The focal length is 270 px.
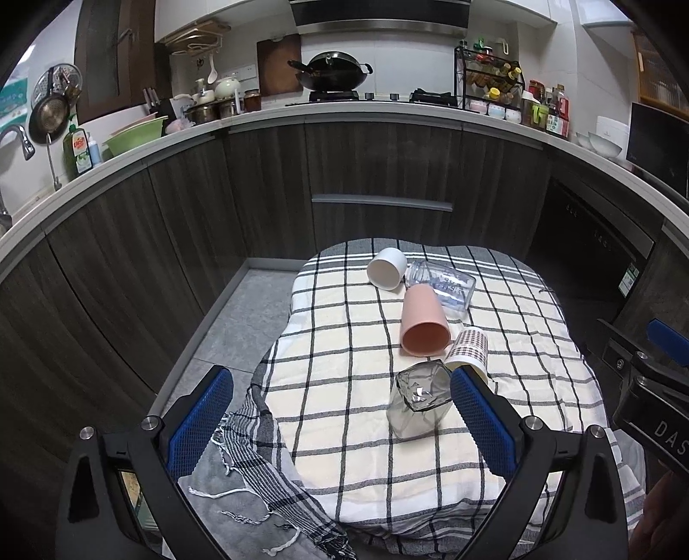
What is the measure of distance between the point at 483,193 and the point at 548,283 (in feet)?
1.496

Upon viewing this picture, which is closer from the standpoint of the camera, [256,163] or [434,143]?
[434,143]

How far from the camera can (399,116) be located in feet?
2.624

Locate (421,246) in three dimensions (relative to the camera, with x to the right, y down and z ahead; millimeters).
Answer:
(202, -116, 643)

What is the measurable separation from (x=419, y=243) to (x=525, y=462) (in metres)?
1.165

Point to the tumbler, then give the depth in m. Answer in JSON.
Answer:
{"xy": [418, 401], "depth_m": 0.252}

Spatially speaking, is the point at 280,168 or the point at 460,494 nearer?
the point at 460,494

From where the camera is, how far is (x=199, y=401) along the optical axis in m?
0.078

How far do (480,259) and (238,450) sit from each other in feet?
2.092

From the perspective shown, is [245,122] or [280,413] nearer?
[280,413]

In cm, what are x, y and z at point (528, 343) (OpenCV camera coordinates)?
(34.4, 9.4, 39.2)

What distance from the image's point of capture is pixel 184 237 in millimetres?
850

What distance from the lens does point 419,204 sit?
1023 mm

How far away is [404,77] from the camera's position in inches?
42.50

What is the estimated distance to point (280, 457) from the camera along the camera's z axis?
0.851 ft

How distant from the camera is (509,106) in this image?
85.6 centimetres

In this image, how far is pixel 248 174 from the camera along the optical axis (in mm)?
1053

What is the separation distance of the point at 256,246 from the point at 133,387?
92.0cm
